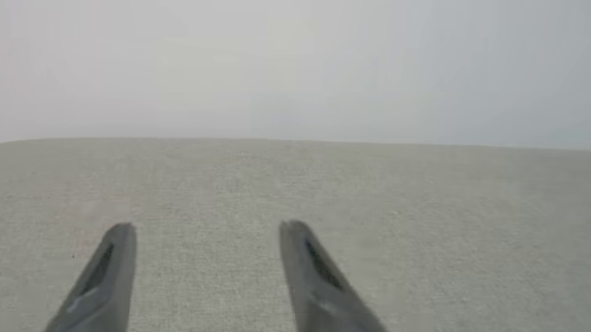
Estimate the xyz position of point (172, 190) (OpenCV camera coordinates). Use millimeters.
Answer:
(-111, 21, 364)

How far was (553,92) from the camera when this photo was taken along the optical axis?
2.513ft

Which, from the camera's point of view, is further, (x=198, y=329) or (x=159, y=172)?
(x=159, y=172)

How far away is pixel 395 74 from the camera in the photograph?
2.207ft

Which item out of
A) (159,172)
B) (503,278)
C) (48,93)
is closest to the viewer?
(503,278)

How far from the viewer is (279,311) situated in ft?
0.85

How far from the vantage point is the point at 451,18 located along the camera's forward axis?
0.65 m

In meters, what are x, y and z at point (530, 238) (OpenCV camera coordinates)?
(0.172, 0.054, 0.347)

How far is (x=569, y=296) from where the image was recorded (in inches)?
11.82

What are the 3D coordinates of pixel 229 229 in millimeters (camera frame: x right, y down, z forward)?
(-51, 49, 320)

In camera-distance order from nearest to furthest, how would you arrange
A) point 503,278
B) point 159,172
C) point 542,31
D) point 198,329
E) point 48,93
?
point 198,329 < point 503,278 < point 159,172 < point 48,93 < point 542,31

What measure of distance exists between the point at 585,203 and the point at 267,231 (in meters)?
0.28

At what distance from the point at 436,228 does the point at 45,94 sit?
0.52 m

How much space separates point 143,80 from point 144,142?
0.17 metres

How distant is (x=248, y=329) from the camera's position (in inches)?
9.70

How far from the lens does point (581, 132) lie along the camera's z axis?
82.8 cm

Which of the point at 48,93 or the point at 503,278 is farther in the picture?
the point at 48,93

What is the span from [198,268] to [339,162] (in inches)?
7.90

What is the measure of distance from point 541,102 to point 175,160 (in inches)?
25.16

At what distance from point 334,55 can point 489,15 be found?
23.2 centimetres

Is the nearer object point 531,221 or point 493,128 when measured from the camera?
point 531,221

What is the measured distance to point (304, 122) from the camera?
67.4 centimetres

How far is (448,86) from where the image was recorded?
708 mm
